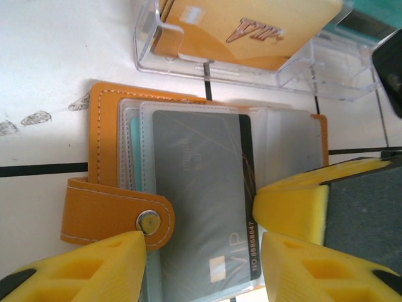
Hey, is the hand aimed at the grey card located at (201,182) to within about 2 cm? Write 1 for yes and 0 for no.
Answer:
1
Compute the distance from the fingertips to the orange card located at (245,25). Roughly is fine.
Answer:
roughly 10 cm
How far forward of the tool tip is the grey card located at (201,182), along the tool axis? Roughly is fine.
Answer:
3 cm more.
